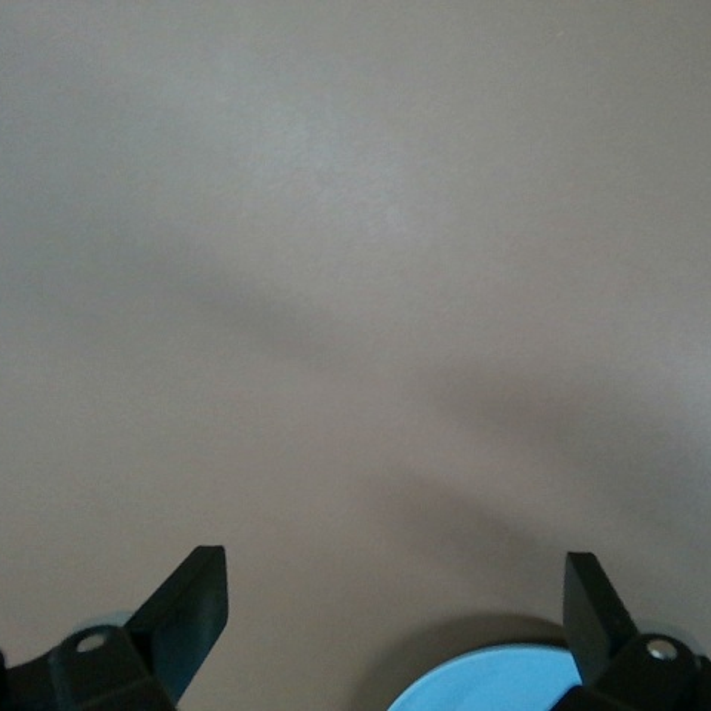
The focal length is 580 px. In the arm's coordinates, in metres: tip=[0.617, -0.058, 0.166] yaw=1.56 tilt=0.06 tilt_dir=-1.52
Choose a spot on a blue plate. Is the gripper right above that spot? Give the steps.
Blue plate: at (508, 677)
Going straight down, the gripper lands at: (432, 442)
Gap right in the image ≈ 0.044 m
Gap up in the image ≈ -0.144 m
Image right, in the arm's axes = (cos(yaw), sin(yaw)) = (cos(1.56), sin(1.56)) = (0.011, 1.000)
Image up, in the arm's axes = (-sin(yaw), cos(yaw)) = (-1.000, 0.011)
Move = gap right · image right + gap up · image up = 0.044 · (0.011, 1.000) + (-0.144) · (-1.000, 0.011) = (0.144, 0.042) m
New position = tip + move = (0.617, -0.058) + (0.144, 0.042) = (0.761, -0.016) m
Length of the move = √(0.144² + 0.042²) = 0.150 m
Lined up (within 0.02 m)? 0.150 ≥ 0.02, so no
